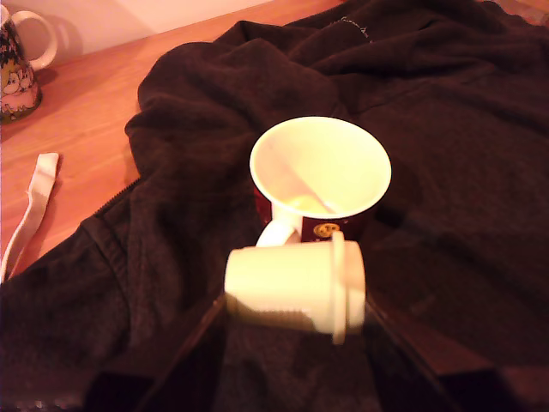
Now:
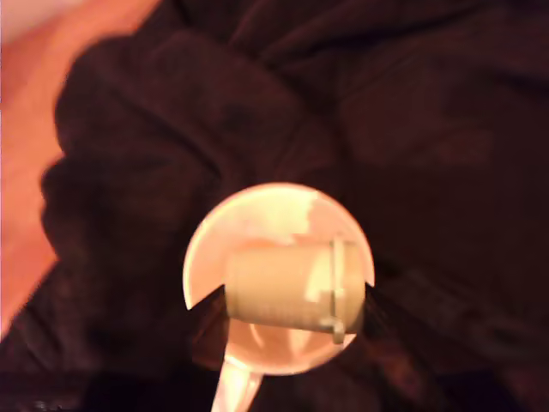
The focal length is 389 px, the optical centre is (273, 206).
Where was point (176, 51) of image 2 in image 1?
[245, 54]
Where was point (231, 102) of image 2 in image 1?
[282, 88]
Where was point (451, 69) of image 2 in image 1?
[449, 97]
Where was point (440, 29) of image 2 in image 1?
[441, 72]
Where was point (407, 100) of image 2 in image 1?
[415, 112]
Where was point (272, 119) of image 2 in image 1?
[313, 103]
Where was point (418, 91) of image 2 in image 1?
[423, 107]
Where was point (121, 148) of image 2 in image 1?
[194, 110]
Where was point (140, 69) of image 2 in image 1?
[216, 62]
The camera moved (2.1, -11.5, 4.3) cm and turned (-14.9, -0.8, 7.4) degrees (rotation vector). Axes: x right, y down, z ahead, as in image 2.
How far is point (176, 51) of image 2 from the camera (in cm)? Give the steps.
Same point in image 1: (245, 54)
Lens distortion: small
Without the rotation = (245, 54) rotated by (14.9, 0.8, -7.4) degrees = (217, -73)
Parallax in y = -73 − 51 = -124 px
Pixels from centre = -73 − 206 = -279 px
Depth = (focal length × move down − pixels from centre × move ahead) ÷ parallax = (389 × (-11.5) − (-279) × 4.3) ÷ (-124) = (-4473.5 − (-1199.7)) ÷ (-124) = -3273.8 ÷ (-124) = 26.4 cm
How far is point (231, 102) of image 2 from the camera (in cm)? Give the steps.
Same point in image 1: (282, 88)
Lens distortion: small
Without the rotation = (282, 88) rotated by (14.9, 0.8, -7.4) degrees = (265, -35)
Parallax in y = -35 − 102 = -137 px
Pixels from centre = -35 − 206 = -241 px
Depth = (focal length × move down − pixels from centre × move ahead) ÷ parallax = (389 × (-11.5) − (-241) × 4.3) ÷ (-137) = (-4473.5 − (-1036.3)) ÷ (-137) = -3437.2 ÷ (-137) = 25.1 cm
